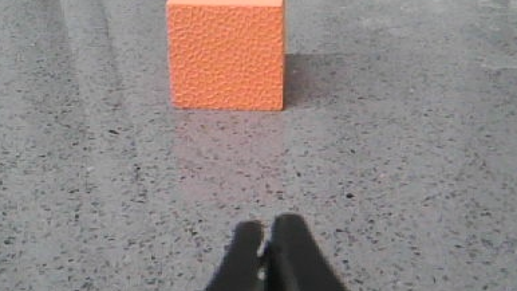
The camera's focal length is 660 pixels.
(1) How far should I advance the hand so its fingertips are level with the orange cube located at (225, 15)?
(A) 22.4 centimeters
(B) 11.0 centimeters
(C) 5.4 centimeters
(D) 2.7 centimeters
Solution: A
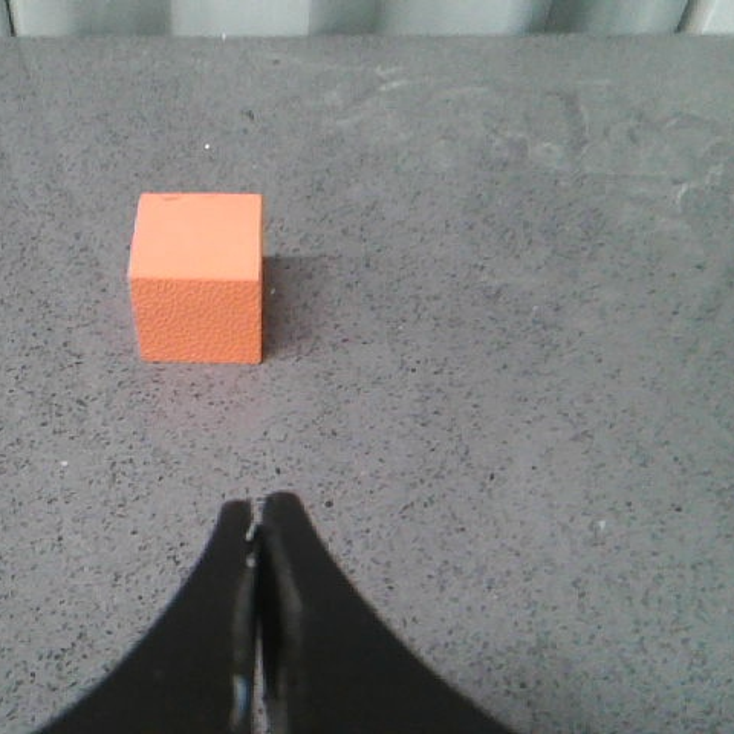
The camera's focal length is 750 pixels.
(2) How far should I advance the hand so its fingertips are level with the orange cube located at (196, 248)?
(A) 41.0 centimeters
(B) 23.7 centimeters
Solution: B
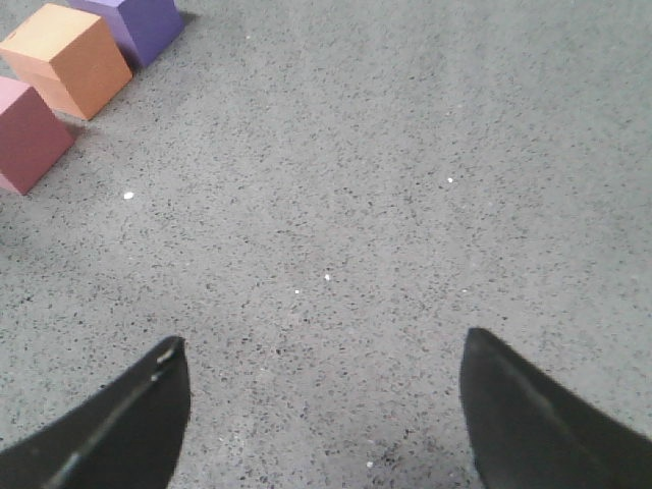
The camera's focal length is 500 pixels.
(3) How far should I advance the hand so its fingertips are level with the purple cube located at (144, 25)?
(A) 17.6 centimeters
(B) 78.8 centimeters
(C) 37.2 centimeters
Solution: C
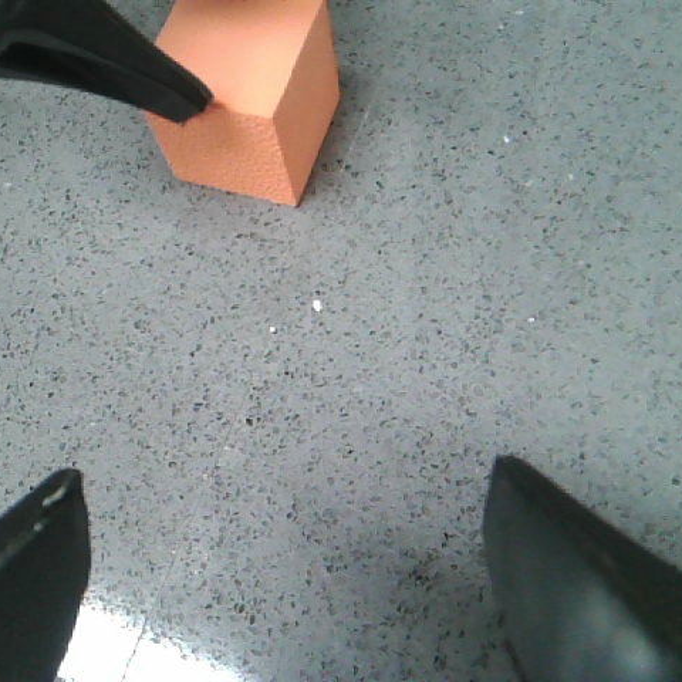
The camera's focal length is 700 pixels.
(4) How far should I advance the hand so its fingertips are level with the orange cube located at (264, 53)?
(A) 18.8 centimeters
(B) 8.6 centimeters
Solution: A
